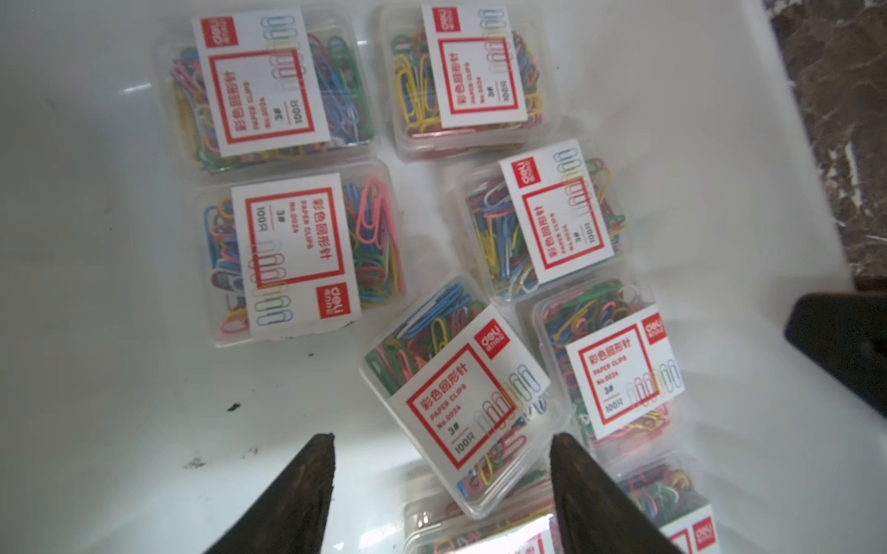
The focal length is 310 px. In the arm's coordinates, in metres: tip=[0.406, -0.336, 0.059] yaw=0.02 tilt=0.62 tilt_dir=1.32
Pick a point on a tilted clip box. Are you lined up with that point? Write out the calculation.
Tilted clip box: pixel (461, 398)
Where the gripper would land if lowered straight down: (435, 442)
Offset right in the picture ~ 0.008 m
Offset up in the picture ~ 0.013 m
Picture right, in the arm's axes = (cos(yaw), sin(yaw)) = (cos(0.02), sin(0.02)) = (1.000, 0.020)
Picture up, in the arm's axes = (-sin(yaw), cos(yaw)) = (-0.020, 1.000)
Move = offset right * picture right + offset up * picture up = 0.008 * (1.000, 0.020) + 0.013 * (-0.020, 1.000) = (0.008, 0.013) m
New position = tip + move = (0.406, -0.336) + (0.008, 0.013) = (0.414, -0.323) m
Length of the move = sqrt(0.008**2 + 0.013**2) = 0.015 m
Lined up (within 0.02 m)? 0.015 < 0.02, so yes
